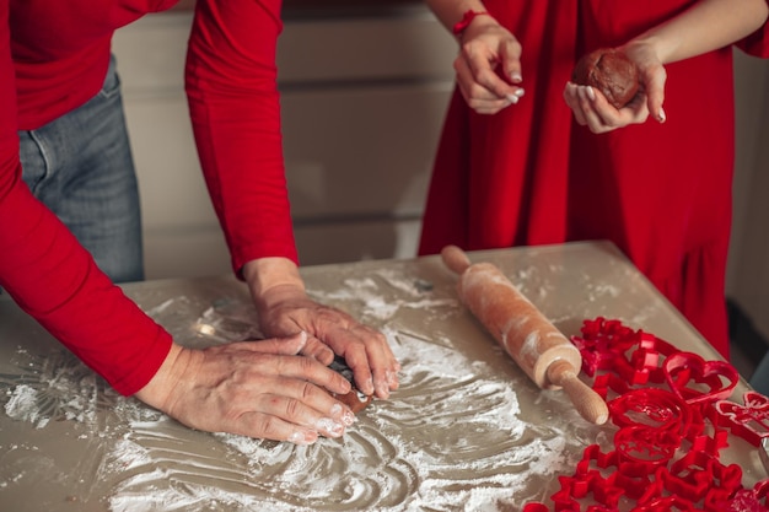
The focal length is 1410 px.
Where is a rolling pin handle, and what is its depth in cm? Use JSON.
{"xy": [579, 392], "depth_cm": 125.2}
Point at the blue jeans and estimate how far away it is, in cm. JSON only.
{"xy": [90, 178], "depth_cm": 158.4}
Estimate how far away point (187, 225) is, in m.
2.289
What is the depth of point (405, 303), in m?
1.459
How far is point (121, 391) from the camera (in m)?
1.267
